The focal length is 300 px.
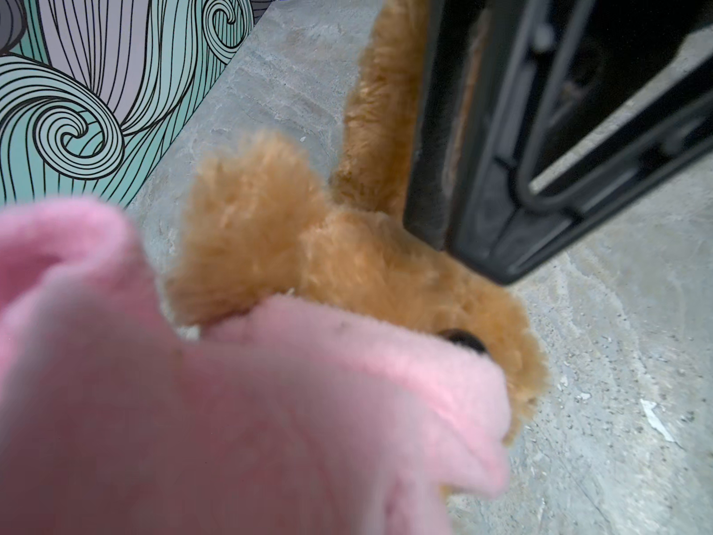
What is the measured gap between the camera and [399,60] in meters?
0.102

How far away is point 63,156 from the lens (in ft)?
1.352

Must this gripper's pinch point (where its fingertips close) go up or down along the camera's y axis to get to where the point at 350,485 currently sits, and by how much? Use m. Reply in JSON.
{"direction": "up", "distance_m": 0.018}

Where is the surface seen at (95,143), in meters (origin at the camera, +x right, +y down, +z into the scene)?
(-0.393, -0.173, 0.440)

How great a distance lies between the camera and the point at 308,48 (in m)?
0.485

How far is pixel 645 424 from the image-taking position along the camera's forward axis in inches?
7.32

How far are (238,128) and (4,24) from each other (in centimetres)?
26.8

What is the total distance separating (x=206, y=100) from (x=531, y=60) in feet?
1.971

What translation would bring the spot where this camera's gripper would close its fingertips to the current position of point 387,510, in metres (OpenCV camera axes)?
(0.009, -0.014, -0.041)

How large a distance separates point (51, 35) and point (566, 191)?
1.974 feet

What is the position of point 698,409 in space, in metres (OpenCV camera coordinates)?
(0.202, 0.078, 0.183)

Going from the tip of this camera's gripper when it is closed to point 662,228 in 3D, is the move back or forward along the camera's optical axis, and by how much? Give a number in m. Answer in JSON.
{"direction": "forward", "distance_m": 0.137}

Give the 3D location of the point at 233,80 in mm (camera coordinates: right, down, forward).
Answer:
(-212, -299, 516)

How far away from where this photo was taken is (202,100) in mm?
561

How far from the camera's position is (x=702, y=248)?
8.57 inches

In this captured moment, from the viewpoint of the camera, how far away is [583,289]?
0.745ft

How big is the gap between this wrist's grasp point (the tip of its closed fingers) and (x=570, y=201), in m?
0.085

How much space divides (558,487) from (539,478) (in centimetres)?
1.0

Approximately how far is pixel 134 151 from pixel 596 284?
62.8cm

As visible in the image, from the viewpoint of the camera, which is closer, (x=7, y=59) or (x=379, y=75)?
(x=379, y=75)

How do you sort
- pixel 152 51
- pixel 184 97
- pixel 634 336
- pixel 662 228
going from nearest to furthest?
pixel 634 336 < pixel 662 228 < pixel 152 51 < pixel 184 97

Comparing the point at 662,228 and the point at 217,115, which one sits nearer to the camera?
the point at 662,228

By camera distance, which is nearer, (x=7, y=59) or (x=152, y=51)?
(x=7, y=59)

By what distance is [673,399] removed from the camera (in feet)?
0.615

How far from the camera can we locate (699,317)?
202mm

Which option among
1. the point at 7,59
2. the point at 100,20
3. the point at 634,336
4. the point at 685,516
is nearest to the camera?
the point at 685,516

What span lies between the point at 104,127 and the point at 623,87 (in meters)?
0.600
